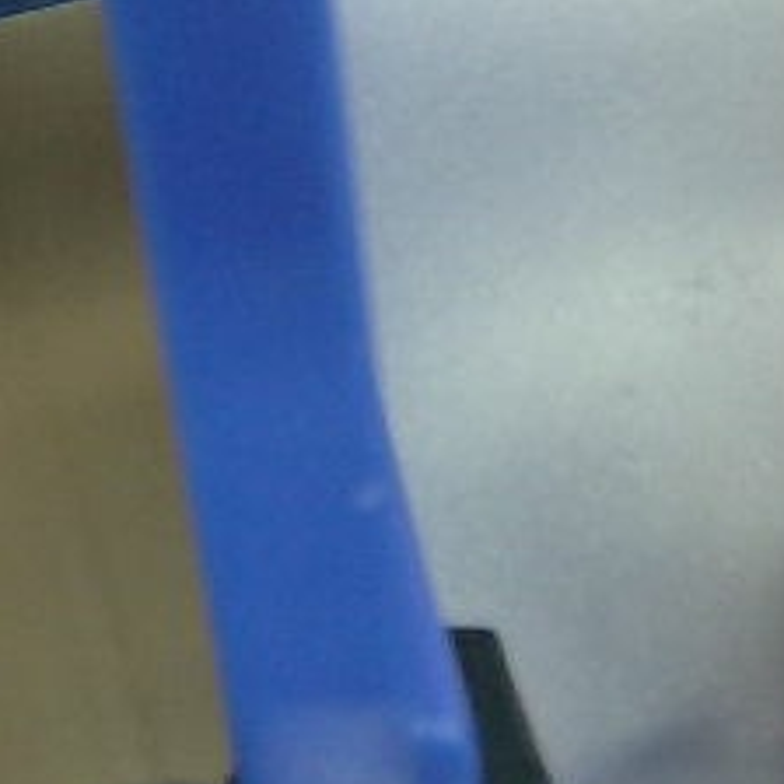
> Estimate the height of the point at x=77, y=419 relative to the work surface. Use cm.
0.0 centimeters
